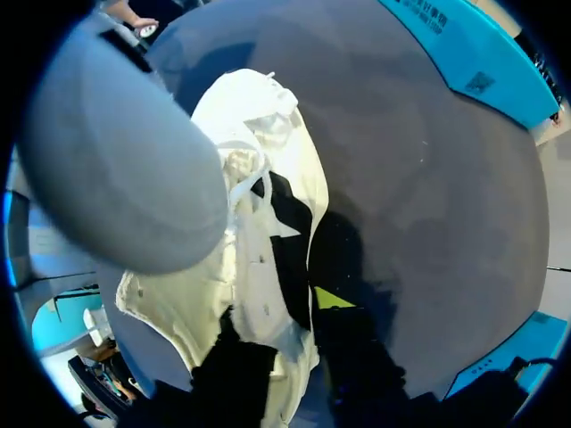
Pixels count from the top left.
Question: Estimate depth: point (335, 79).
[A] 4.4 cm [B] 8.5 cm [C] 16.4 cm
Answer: [C] 16.4 cm

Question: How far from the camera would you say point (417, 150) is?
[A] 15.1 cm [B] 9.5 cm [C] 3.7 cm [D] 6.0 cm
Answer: [A] 15.1 cm

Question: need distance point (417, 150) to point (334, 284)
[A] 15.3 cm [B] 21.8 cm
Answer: [A] 15.3 cm

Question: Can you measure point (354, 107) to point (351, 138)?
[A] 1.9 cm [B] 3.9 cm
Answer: [B] 3.9 cm

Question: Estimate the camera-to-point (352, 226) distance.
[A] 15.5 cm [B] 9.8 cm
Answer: [A] 15.5 cm

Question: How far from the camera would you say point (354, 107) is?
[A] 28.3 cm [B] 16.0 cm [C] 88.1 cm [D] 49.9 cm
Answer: [B] 16.0 cm

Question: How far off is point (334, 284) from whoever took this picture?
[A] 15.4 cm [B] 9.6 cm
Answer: [A] 15.4 cm

